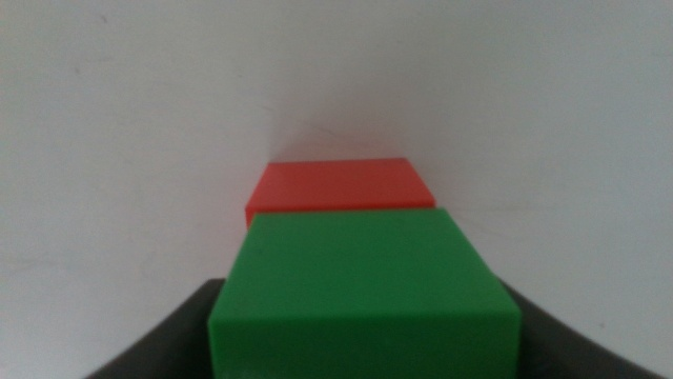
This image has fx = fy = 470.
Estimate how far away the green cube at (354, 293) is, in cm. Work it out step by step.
Real span ≈ 5.6 cm
Opposite edges: (221, 293), (506, 293)
Span in the image = 506 - 221 = 285 px
Distance from the camera = focal length · real span / span in the image = 470 · 5.6 / 285 = 9.2 cm
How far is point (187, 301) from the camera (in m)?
0.10
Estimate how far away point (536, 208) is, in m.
0.18
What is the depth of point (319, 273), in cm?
9.7
